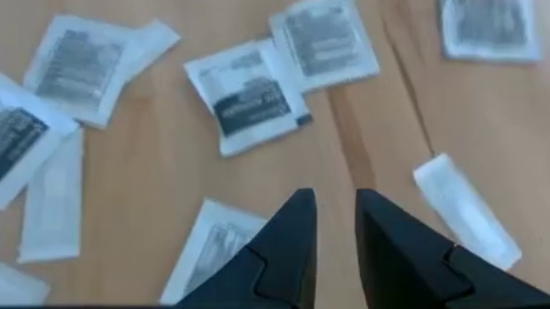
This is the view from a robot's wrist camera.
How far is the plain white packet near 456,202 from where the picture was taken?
The z-distance from the camera to the plain white packet near 456,202 is 21.8 cm.
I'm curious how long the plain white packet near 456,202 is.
The longest visible dimension of the plain white packet near 456,202 is 6.1 cm.
